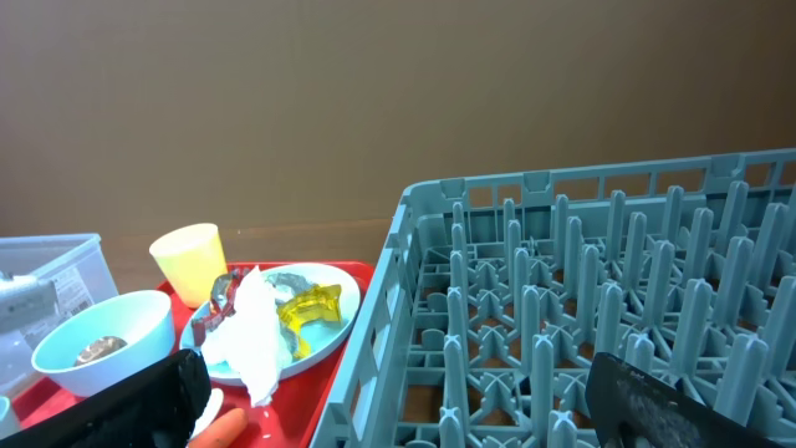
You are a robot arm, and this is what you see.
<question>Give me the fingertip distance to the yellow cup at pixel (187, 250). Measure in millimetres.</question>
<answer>Approx. 418mm</answer>
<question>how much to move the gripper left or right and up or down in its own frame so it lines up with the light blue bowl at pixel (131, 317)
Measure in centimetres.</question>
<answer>Left 28.2cm and down 19.8cm</answer>
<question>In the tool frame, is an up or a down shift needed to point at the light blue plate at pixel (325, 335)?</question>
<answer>Down</answer>
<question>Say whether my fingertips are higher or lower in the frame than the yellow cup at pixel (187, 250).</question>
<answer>Lower</answer>
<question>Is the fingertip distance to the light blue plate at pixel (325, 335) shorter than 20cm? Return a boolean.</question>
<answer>False</answer>
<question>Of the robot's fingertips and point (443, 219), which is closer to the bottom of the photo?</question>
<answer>The robot's fingertips</answer>
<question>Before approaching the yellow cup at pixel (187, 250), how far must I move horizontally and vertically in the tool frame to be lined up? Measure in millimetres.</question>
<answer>Left 231mm and down 142mm</answer>
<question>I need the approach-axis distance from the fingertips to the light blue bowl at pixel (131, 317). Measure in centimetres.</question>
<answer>Approx. 27.1cm</answer>
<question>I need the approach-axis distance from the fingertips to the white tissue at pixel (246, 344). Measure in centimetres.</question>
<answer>Approx. 19.3cm</answer>
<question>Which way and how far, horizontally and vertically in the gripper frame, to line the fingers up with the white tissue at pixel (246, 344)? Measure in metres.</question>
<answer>Left 0.126m and down 0.163m</answer>
